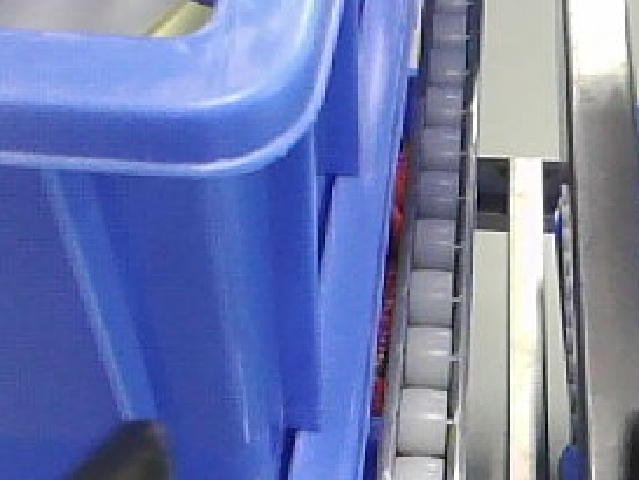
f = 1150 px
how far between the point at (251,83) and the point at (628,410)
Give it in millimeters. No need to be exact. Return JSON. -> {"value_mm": 324}
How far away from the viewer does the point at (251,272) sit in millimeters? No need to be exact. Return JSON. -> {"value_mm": 232}
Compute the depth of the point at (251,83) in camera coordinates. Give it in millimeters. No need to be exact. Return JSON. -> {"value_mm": 175}
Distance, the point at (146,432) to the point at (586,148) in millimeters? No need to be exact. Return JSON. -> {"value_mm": 508}
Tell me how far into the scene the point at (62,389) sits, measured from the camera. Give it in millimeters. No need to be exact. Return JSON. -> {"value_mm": 245}
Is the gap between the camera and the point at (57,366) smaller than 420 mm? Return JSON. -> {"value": true}
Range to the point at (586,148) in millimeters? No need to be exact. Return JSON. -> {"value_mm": 595}
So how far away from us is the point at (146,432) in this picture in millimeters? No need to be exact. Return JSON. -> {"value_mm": 117}
